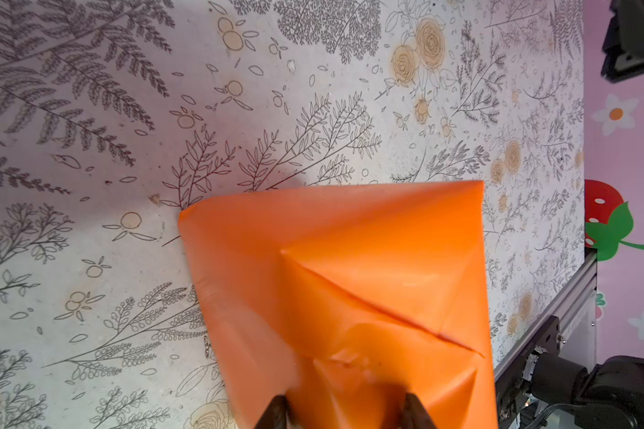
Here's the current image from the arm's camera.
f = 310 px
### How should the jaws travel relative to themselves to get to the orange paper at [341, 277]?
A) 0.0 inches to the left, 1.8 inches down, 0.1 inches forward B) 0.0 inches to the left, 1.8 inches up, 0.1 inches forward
B

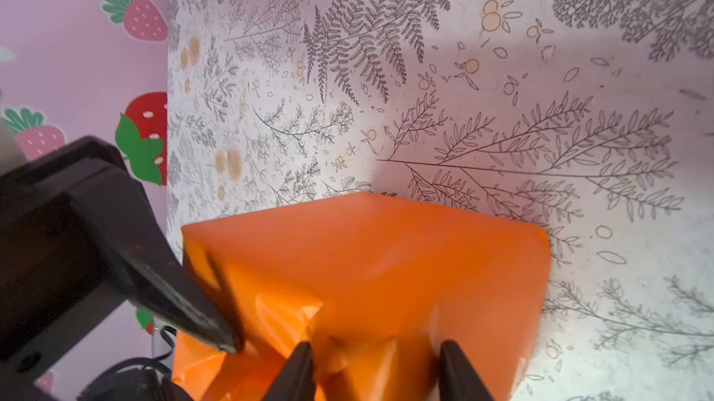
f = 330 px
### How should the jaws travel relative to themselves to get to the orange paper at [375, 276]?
0.0 inches to the right, 0.5 inches up, 0.7 inches forward

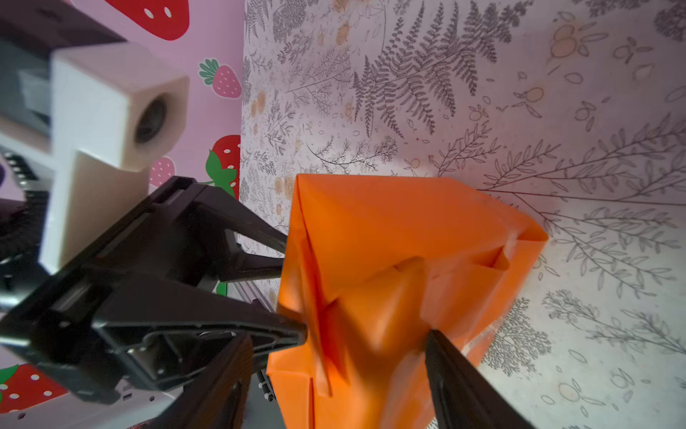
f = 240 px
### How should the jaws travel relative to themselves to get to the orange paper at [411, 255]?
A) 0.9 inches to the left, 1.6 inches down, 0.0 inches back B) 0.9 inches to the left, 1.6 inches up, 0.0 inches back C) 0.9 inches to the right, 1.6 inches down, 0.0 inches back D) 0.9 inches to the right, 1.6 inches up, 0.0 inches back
D

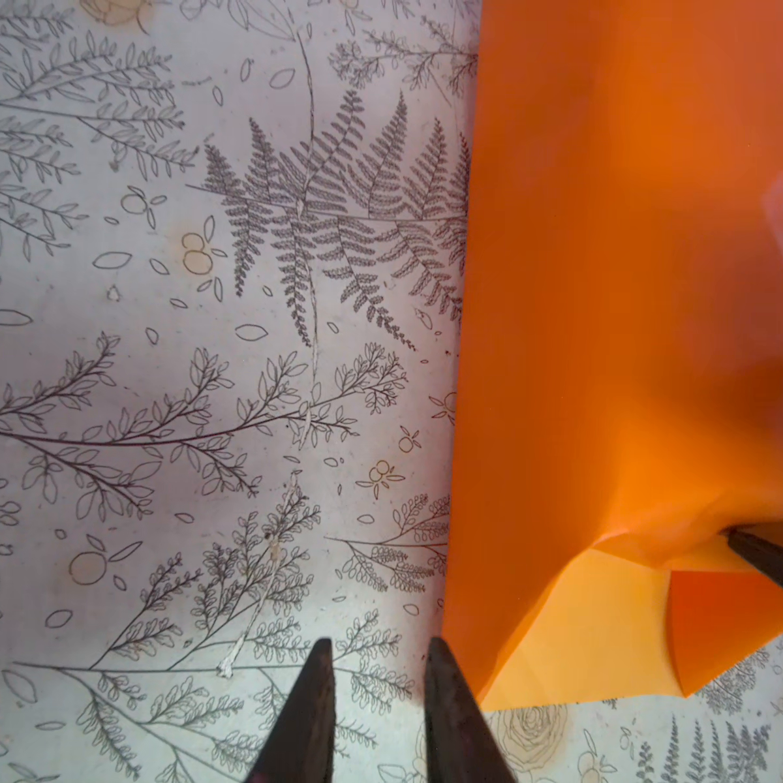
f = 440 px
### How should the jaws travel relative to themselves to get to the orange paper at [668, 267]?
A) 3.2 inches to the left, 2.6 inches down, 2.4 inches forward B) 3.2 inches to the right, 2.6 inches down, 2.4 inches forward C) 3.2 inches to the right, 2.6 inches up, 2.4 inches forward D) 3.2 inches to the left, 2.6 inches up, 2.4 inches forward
C

